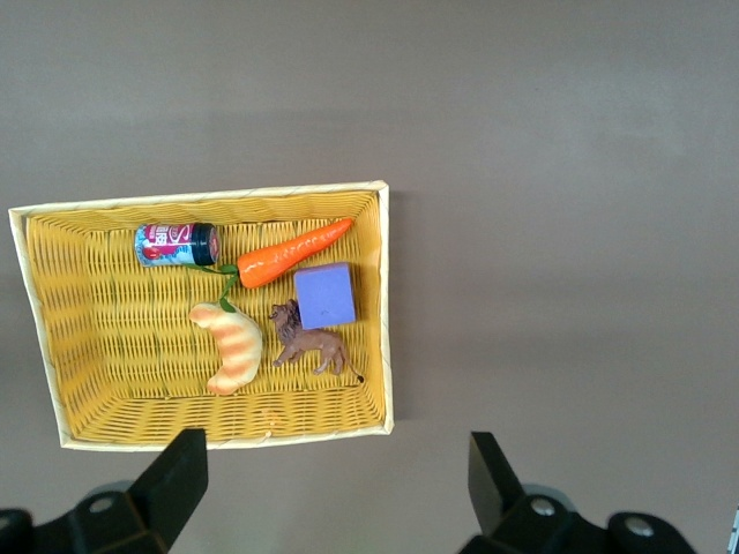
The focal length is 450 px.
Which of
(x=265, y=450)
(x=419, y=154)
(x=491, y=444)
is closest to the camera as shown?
(x=491, y=444)

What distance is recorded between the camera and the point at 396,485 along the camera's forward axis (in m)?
0.612

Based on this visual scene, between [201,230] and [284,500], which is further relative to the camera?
[284,500]

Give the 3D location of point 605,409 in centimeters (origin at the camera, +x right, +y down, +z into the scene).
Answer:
(31.7, 17.7, 60.4)

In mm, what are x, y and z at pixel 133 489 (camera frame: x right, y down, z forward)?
(-62, 54, 114)

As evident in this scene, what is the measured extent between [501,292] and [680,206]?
0.248 meters

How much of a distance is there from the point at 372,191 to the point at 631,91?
0.336 metres

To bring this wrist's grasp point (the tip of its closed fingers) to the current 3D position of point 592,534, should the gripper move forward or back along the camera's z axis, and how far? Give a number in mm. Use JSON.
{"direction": "back", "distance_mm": 63}

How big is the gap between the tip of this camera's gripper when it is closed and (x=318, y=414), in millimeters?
397

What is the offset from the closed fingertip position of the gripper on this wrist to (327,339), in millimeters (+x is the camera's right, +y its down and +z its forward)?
(-43, 13, 369)

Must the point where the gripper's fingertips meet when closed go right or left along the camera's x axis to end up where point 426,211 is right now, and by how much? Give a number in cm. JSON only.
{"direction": "right", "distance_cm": 7.6}

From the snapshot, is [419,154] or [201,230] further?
[419,154]

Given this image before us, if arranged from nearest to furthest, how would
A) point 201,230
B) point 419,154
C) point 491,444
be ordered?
point 491,444 → point 201,230 → point 419,154

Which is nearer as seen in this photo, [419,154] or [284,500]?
[419,154]

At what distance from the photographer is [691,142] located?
539 millimetres

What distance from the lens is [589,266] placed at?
0.564m

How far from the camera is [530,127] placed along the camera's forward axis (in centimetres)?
52.7

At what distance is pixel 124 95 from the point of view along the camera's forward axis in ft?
1.635

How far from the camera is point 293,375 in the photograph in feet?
1.859

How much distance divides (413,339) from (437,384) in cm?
7.0

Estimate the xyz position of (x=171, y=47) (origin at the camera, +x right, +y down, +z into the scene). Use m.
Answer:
(-0.223, -0.257, 0.491)

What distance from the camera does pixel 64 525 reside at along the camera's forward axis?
4.06 inches

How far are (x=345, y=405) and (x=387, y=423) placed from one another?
6.1 centimetres

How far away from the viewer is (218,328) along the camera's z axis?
51.7 cm

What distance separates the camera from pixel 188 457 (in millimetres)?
135

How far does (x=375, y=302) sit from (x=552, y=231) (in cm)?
24.1

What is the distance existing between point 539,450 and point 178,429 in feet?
1.554
